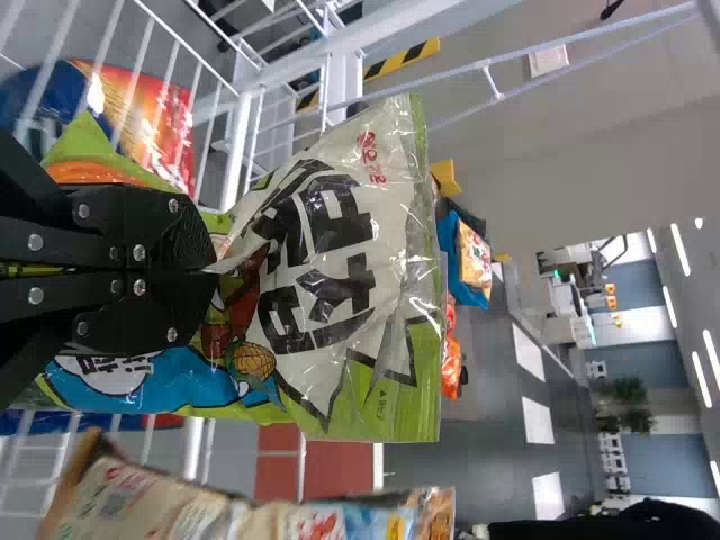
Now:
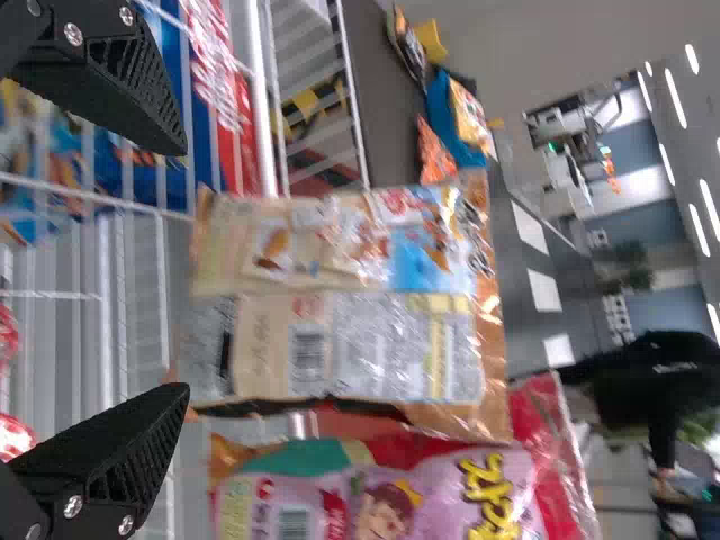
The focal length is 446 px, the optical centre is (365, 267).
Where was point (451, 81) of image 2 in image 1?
[461, 223]
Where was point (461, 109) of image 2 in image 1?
[467, 252]
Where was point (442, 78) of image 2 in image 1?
[453, 217]
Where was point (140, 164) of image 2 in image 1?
hidden
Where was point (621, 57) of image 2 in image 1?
[631, 219]
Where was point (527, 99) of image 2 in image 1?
[535, 241]
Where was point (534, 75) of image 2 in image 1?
[545, 222]
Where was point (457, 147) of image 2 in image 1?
[458, 287]
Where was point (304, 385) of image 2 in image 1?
out of view
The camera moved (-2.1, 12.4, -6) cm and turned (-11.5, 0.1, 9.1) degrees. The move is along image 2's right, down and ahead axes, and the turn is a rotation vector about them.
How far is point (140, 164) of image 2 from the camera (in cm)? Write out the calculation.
Same point in image 1: hidden, so can't triangulate
Estimated depth ≈ 35.4 cm
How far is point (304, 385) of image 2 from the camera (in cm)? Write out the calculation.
Same point in image 1: out of view, so can't triangulate
Estimated depth ≈ 24.1 cm
